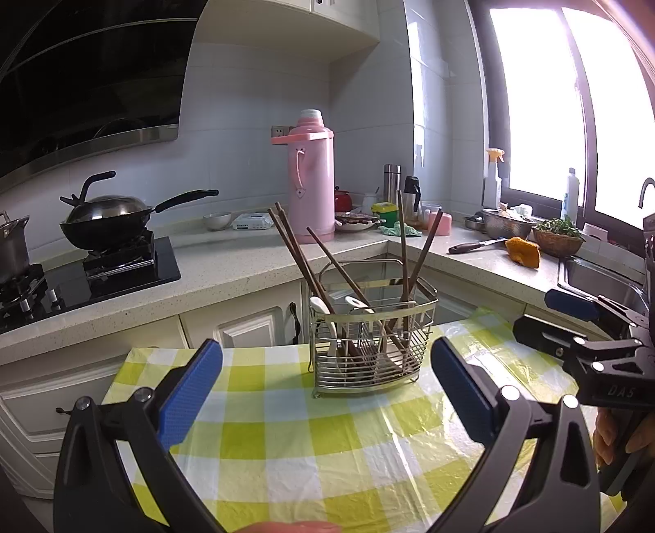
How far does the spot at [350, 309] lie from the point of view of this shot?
I'd say 26.1 cm.
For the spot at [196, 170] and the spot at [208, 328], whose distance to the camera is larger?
The spot at [196, 170] is the farther one.
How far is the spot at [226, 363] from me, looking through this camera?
It's about 37.9 cm away.
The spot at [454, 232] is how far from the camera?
The spot at [454, 232] sits about 84.1 cm away.
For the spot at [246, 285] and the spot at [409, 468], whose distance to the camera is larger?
the spot at [246, 285]
